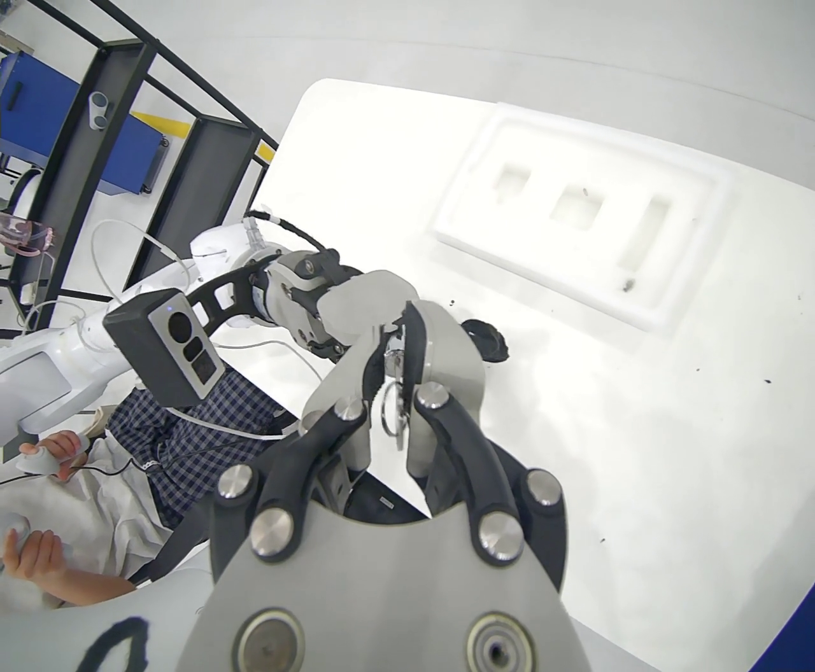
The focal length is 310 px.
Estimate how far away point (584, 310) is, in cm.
38.9
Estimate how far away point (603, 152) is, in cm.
37.2
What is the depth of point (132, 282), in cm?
109.9
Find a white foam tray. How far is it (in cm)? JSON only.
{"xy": [603, 216], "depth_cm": 36.8}
